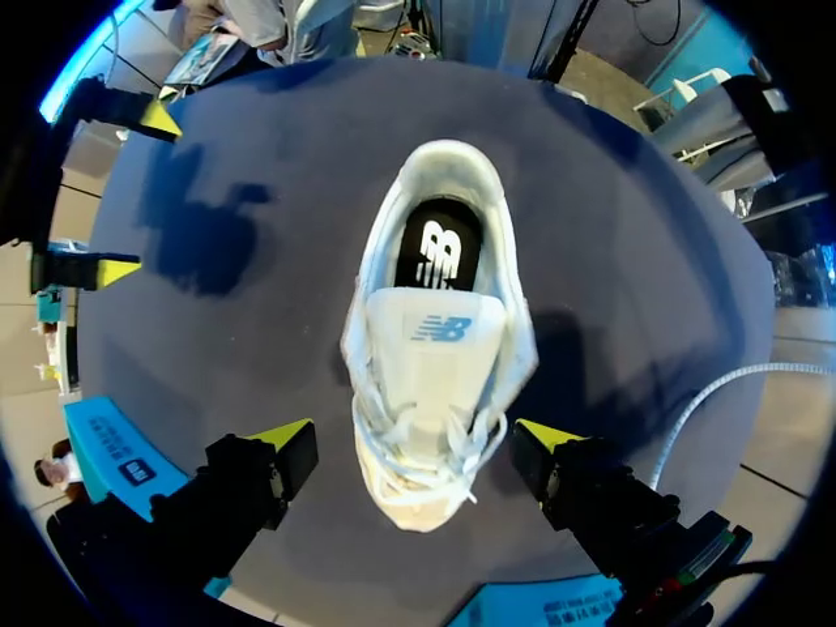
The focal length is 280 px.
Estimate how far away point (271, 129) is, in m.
0.247
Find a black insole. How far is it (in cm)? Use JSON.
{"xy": [442, 234], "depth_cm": 15.5}
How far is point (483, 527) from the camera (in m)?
0.233
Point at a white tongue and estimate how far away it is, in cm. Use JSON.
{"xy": [436, 338], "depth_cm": 12.9}
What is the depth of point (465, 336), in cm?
12.8
